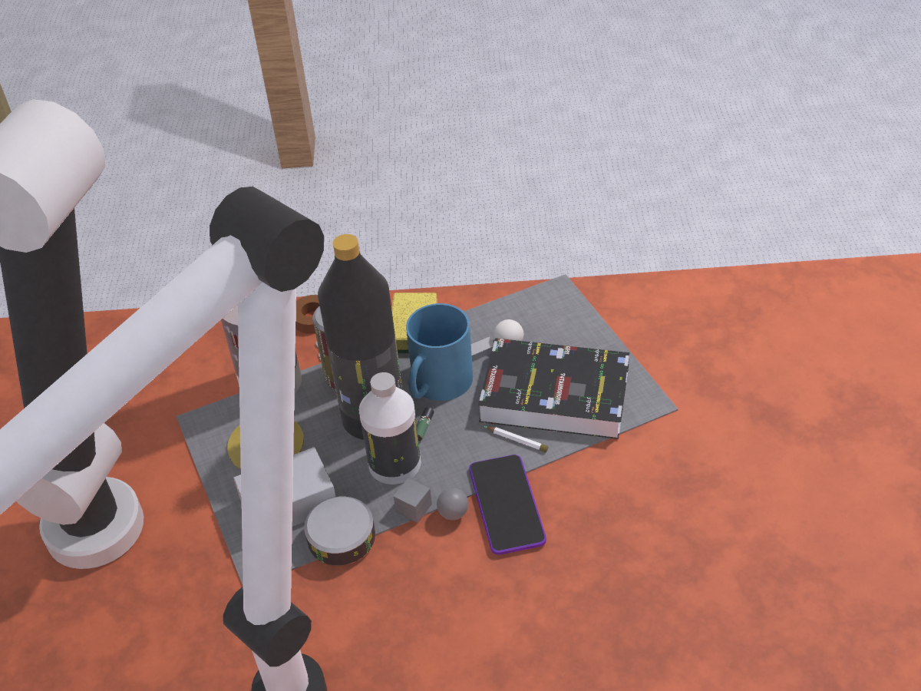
Give me the depth of the book seen at (555, 388). Answer in m. 1.52
checking depth order, the bottle seen at (356, 328) or the ball seen at (509, 330) nearer the camera? bottle
Along the viewing direction, how far away is the surface at (275, 620) in m? 1.11
Checking: how far is the phone seen at (506, 504) from my camera right now in m? 1.42
